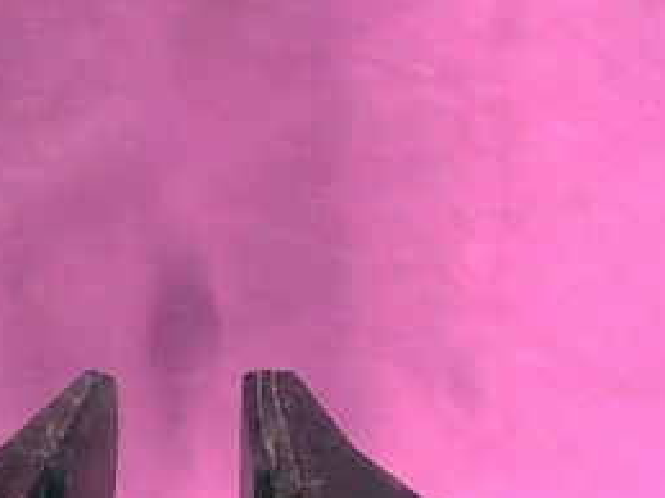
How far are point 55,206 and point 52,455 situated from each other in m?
0.071

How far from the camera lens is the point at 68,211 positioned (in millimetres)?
163

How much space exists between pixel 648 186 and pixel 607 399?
38 millimetres

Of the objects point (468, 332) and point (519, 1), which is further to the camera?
point (468, 332)

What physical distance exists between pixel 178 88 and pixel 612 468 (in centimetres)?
10.0

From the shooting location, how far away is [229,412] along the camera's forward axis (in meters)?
0.178

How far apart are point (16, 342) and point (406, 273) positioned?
6.8cm

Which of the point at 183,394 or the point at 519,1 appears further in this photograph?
the point at 183,394

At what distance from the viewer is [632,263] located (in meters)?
0.168

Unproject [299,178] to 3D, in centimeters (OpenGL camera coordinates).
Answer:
(-0.6, 1.1, -16.2)

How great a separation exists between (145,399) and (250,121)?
0.054 metres

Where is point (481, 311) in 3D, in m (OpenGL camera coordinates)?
(0.024, -0.011, -0.171)

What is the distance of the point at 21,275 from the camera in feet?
0.549

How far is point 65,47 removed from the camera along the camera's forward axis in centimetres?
15.3

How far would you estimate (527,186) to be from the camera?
0.534 ft

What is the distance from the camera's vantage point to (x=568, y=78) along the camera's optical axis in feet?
0.513

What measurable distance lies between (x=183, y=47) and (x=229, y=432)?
0.069 meters

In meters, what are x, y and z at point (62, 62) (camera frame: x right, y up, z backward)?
(-0.042, 0.029, -0.154)

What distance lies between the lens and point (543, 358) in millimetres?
174

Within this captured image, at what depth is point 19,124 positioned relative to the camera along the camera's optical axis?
15.8cm
